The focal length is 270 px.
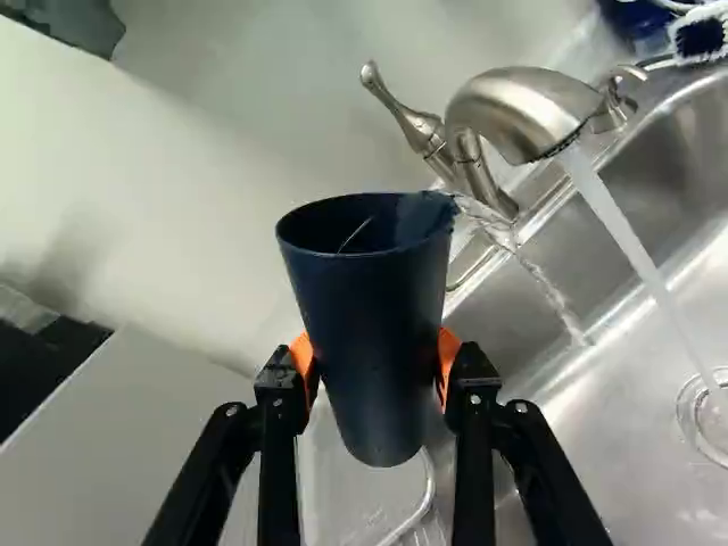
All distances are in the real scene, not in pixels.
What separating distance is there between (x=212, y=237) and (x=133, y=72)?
22.5 cm

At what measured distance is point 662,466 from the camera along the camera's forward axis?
0.884 feet

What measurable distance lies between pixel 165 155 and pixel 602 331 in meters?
0.673

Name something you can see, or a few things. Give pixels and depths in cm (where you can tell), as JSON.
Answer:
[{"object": "wall", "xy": [172, 192], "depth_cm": 40.0}, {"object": "water stream", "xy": [620, 234]}, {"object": "steel sink", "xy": [615, 391], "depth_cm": 34.1}, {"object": "dark blue cup", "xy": [375, 329]}]

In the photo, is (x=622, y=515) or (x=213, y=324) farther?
(x=213, y=324)

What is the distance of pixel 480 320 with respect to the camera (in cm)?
39.0

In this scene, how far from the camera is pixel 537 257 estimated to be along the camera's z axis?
1.208ft

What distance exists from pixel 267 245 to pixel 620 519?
569 mm

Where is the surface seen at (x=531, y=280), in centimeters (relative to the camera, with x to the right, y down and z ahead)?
(22.1, -0.6, 37.8)

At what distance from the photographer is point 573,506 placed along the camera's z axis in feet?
0.272

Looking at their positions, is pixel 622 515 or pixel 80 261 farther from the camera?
pixel 80 261

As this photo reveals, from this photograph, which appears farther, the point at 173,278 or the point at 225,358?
the point at 225,358

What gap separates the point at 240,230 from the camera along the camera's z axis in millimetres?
437

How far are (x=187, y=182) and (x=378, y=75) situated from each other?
0.310 meters

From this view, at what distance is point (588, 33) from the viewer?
0.385 meters

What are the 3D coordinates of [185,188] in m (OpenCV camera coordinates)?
(-0.278, -0.144, 0.401)

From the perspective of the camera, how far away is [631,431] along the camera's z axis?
30.6 cm

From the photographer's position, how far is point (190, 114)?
1.201ft
